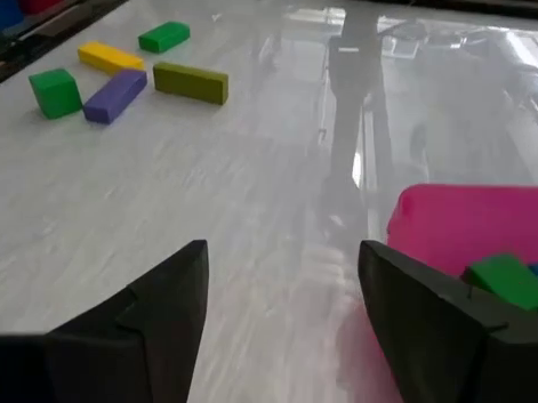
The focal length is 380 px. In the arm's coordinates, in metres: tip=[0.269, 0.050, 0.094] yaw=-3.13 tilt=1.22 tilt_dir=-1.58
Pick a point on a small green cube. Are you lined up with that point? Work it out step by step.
Small green cube: at (499, 273)
Where the gripper would land if it went straight down: below the image
Error right in the image ~ 0.120 m
Error up in the image ~ 0.048 m
Image right, in the arm's axes = (cos(yaw), sin(yaw)) = (cos(-3.13), sin(-3.13)) = (-1.000, -0.012)
Image up, in the arm's axes = (-sin(yaw), cos(yaw)) = (0.012, -1.000)
Move = error right * image right + error up * image up = 0.120 * (-1.000, -0.012) + 0.048 * (0.012, -1.000) = (-0.119, -0.049) m
Goal = tip + move = (0.269, 0.050) + (-0.119, -0.049) = (0.150, 0.001) m
Distance to move = sqrt((-0.119)**2 + (-0.049)**2) = 0.129 m
Lined up (within 0.02 m)? 0.129 >= 0.02, so no
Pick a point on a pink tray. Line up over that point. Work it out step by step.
Pink tray: at (456, 224)
Where the gripper would land if it went straight down: below the image
Error right in the image ~ 0.097 m
Error up in the image ~ 0.064 m
Image right, in the arm's axes = (cos(yaw), sin(yaw)) = (cos(-3.13), sin(-3.13)) = (-1.000, -0.012)
Image up, in the arm's axes = (-sin(yaw), cos(yaw)) = (0.012, -1.000)
Move = error right * image right + error up * image up = 0.097 * (-1.000, -0.012) + 0.064 * (0.012, -1.000) = (-0.096, -0.065) m
Goal = tip + move = (0.269, 0.050) + (-0.096, -0.065) = (0.173, -0.015) m
Distance to move = sqrt((-0.096)**2 + (-0.065)**2) = 0.116 m
Lined up to begin with (within 0.02 m)? 0.116 >= 0.02, so no
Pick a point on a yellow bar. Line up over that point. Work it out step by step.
Yellow bar: at (105, 58)
Where the gripper would land if it went straight down: below the image
Error right in the image ~ -0.150 m
Error up in the image ~ 0.320 m
Image right, in the arm's axes = (cos(yaw), sin(yaw)) = (cos(-3.13), sin(-3.13)) = (-1.000, -0.012)
Image up, in the arm's axes = (-sin(yaw), cos(yaw)) = (0.012, -1.000)
Move = error right * image right + error up * image up = -0.150 * (-1.000, -0.012) + 0.320 * (0.012, -1.000) = (0.154, -0.318) m
Goal = tip + move = (0.269, 0.050) + (0.154, -0.318) = (0.423, -0.268) m
Distance to move = sqrt(0.154**2 + (-0.318)**2) = 0.353 m
Lined up to begin with (within 0.02 m)? 0.353 >= 0.02, so no
